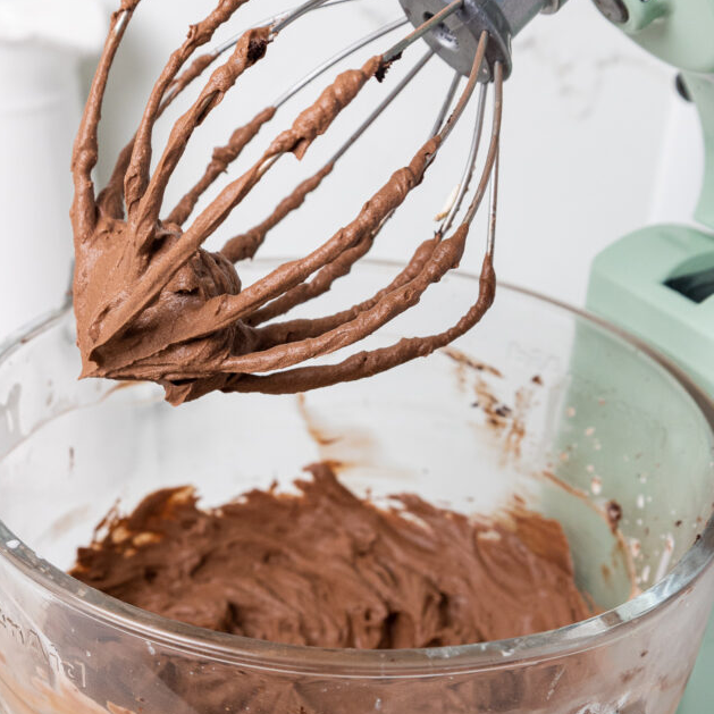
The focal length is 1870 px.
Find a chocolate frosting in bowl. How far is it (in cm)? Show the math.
Location: (337, 569)
Opposite edges: (80, 551), (574, 586)
Apparent span = √((574 − 80)² + (586 − 551)²) = 495 px
Real span ≈ 19.0 cm
Depth = focal length × real span ÷ apparent span = 1870 × 19.0 ÷ 495 = 71.8 cm
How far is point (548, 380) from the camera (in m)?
0.69
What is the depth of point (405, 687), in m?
0.49
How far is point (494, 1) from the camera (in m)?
0.49
